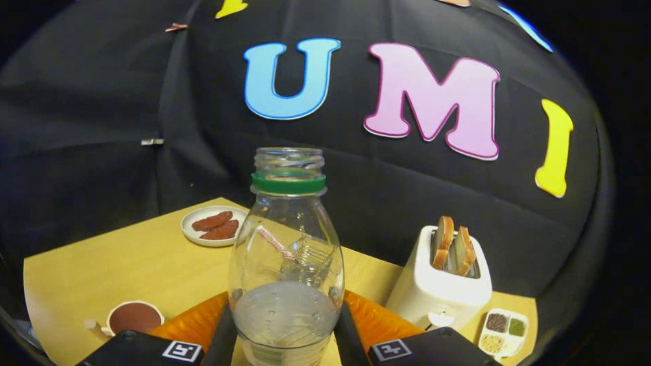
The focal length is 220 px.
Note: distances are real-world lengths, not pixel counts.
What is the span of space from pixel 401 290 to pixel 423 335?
22.6cm

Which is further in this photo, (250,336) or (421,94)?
(421,94)

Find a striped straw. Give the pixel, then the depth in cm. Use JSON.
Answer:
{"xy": [274, 242], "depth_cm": 8.8}

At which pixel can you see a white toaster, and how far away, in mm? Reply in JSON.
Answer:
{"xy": [441, 282], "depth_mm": 214}

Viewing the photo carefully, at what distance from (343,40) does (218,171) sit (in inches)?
27.74

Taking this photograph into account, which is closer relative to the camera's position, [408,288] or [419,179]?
[408,288]

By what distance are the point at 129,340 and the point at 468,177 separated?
2.040 ft

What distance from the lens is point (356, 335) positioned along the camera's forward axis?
0.263 ft

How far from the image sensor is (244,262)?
89mm

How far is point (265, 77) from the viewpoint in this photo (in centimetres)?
63.6

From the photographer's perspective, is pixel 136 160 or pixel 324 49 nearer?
pixel 324 49

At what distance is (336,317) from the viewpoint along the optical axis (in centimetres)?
9.7

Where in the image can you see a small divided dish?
(503, 333)

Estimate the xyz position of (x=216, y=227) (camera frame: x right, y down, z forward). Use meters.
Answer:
(-0.286, 0.134, 0.529)

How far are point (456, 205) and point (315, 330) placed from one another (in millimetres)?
532

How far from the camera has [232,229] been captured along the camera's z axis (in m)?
0.533

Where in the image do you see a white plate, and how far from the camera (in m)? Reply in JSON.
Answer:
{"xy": [212, 225], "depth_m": 0.528}

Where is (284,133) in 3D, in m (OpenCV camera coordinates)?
(-0.118, -0.171, 0.653)

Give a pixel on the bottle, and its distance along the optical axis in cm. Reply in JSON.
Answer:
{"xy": [286, 275], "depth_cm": 8.6}

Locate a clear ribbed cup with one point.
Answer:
[313,262]

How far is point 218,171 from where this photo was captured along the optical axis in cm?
81.4

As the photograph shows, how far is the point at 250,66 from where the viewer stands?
64.9 centimetres

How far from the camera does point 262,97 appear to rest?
655 millimetres
